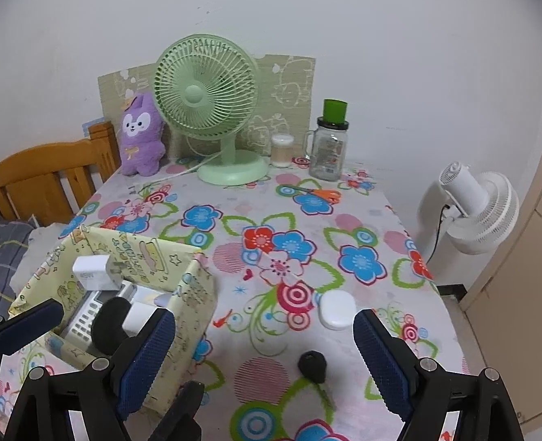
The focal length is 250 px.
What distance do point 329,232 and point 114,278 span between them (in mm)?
340

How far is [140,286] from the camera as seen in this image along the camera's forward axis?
0.957 feet

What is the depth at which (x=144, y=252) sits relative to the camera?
10.08 inches

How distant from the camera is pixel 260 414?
0.629 ft

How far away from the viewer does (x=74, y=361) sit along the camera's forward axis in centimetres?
13.0

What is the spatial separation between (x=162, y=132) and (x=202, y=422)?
26.84 inches

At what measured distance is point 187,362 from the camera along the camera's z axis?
0.22 m

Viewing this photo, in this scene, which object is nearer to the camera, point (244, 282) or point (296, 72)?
point (244, 282)

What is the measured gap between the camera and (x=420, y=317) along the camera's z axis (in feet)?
0.93

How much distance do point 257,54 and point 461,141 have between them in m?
0.68

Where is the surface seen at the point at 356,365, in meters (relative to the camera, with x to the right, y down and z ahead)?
(0.098, 0.160, 0.235)

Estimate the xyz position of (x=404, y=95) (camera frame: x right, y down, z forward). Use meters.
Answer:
(0.372, -0.359, 0.568)

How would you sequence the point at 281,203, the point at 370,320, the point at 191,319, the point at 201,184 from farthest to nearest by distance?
the point at 201,184
the point at 281,203
the point at 191,319
the point at 370,320

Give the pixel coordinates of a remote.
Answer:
(90, 315)

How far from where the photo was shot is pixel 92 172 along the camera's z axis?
2.198 ft

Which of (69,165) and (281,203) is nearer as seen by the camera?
(281,203)

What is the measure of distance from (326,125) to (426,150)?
406mm

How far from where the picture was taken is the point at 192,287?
218mm

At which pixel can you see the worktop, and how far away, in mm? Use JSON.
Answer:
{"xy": [347, 218], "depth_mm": 460}
